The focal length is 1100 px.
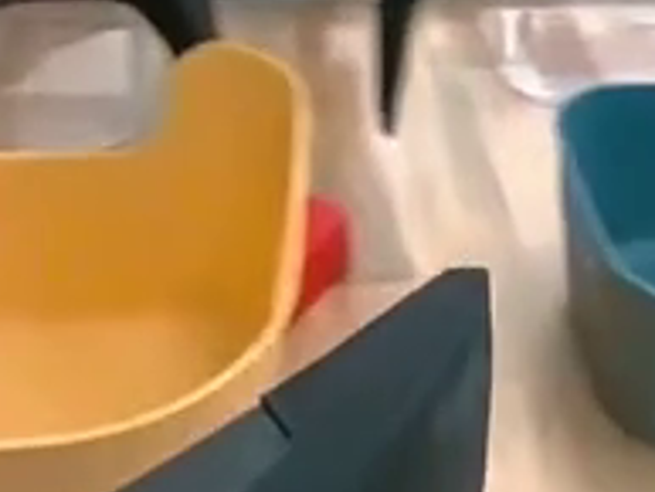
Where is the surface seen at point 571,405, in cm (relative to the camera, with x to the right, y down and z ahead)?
(9.2, 6.0, 41.1)

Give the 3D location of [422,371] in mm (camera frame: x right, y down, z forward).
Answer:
(7, 9, 84)

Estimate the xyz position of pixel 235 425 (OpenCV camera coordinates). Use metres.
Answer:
(-0.005, 0.012, 0.078)

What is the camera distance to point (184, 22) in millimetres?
438

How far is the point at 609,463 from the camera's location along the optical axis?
387 mm

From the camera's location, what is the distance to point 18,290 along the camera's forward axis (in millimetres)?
441

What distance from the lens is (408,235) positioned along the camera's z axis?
50.0 centimetres

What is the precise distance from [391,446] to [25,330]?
0.385m

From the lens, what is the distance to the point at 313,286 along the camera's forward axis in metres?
0.464

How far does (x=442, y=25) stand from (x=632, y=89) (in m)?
0.244

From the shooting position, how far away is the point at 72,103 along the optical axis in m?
0.602

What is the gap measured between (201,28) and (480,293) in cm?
36.1

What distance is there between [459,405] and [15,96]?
0.546m

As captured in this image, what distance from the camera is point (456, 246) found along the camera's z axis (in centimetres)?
49.2

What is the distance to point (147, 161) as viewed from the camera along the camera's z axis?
41.7 centimetres

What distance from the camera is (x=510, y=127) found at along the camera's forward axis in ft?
1.873

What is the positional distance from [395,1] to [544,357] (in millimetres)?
150
